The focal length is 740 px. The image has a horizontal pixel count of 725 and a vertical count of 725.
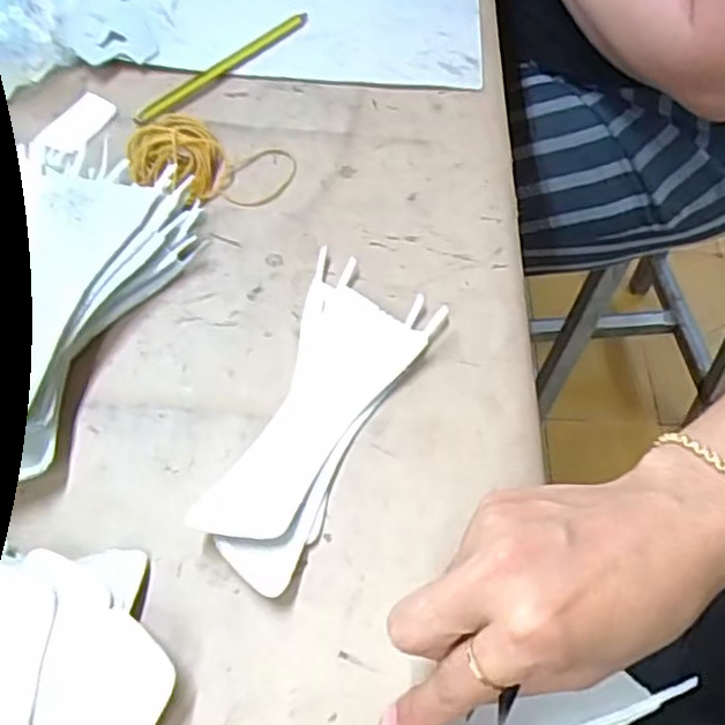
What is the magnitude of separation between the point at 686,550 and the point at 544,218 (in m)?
0.495

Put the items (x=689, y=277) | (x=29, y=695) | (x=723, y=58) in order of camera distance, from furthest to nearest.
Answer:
1. (x=689, y=277)
2. (x=723, y=58)
3. (x=29, y=695)

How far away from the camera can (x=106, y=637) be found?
11.57 inches

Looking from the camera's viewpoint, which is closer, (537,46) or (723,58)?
(723,58)

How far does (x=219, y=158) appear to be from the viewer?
45.6 centimetres

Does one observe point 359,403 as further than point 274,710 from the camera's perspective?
Yes

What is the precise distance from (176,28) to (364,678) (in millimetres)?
463

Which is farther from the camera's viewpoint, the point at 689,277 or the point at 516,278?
the point at 689,277

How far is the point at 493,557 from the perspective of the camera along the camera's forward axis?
256mm

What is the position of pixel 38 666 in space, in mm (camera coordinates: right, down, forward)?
(-128, 120, 290)

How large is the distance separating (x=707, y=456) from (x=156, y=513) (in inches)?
9.31

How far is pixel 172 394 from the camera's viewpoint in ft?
1.214

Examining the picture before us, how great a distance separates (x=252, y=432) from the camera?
363 millimetres

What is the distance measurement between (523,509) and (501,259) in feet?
0.644

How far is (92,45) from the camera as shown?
0.504 metres

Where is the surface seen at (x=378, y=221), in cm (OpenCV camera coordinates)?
(0.9, -8.6, 44.6)

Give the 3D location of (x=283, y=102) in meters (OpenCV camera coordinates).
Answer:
(-0.054, -0.177, 0.501)

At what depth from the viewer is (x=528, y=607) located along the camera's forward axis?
0.243 metres

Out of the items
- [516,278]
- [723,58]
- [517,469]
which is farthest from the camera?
[723,58]

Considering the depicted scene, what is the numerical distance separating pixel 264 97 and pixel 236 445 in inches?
10.39

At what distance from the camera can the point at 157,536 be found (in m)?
0.334

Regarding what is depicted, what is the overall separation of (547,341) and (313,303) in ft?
2.876

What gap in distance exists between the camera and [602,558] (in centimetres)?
25.7
